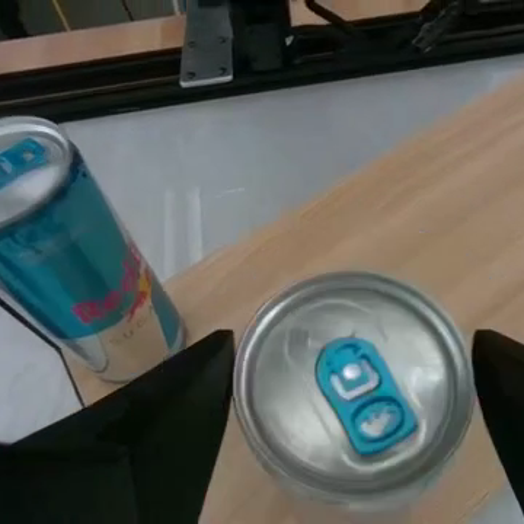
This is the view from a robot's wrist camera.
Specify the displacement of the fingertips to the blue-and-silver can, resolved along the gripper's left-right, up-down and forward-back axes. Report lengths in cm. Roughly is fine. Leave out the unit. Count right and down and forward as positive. (-9, -1, 5)
